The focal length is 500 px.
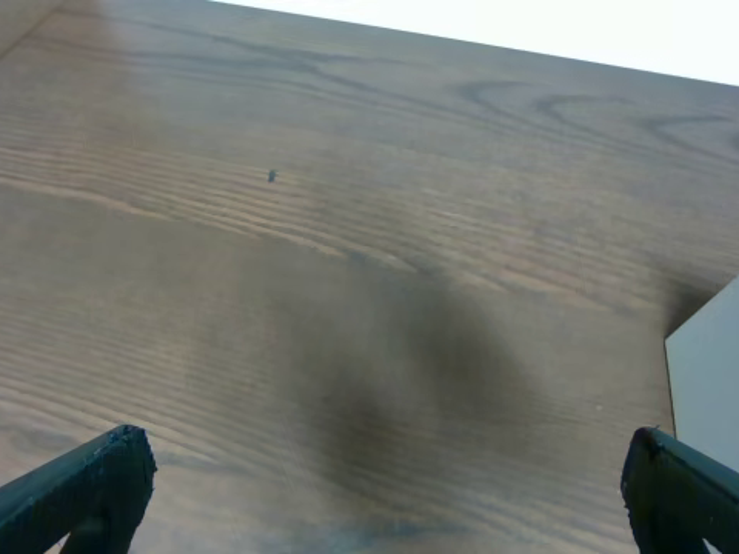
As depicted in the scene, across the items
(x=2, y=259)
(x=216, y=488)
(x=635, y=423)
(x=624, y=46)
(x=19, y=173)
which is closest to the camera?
(x=216, y=488)

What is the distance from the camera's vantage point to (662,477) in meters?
0.081

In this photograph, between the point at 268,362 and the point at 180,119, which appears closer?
the point at 268,362

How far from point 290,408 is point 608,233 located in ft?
1.019

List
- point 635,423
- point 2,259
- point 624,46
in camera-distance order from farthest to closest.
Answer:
1. point 624,46
2. point 2,259
3. point 635,423

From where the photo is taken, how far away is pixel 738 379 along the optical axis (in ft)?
0.931

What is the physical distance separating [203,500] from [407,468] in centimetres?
13.1

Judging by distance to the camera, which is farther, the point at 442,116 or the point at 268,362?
the point at 442,116

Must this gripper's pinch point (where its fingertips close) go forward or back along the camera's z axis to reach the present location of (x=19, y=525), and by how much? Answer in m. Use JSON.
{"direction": "back", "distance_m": 0.030}

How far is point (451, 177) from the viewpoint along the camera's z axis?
471mm

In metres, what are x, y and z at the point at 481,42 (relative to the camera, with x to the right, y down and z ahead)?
(0.134, -0.282, 0.595)

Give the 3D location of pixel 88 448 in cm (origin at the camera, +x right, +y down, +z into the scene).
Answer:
(-4.6, 2.8, 8.3)

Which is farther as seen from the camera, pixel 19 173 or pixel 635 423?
pixel 19 173

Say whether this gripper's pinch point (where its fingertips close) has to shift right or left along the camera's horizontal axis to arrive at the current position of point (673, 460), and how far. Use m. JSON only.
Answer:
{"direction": "right", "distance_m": 0.047}

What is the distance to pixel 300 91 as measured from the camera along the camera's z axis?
539 millimetres

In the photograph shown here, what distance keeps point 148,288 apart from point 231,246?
0.239 feet

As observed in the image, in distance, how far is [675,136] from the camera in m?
0.508

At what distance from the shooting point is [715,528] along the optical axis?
0.224 ft

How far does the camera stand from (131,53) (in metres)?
0.574

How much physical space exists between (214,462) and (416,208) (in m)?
0.262

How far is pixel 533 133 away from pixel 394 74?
16.8cm

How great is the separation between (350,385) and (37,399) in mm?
218

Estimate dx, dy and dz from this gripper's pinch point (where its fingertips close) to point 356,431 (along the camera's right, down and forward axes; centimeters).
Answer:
(-1.0, 7.2, 24.5)

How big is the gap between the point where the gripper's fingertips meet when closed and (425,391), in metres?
0.269

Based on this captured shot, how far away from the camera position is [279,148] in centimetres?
49.1

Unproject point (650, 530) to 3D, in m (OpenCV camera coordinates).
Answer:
(0.049, 0.044, 0.085)

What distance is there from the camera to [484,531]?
307 mm
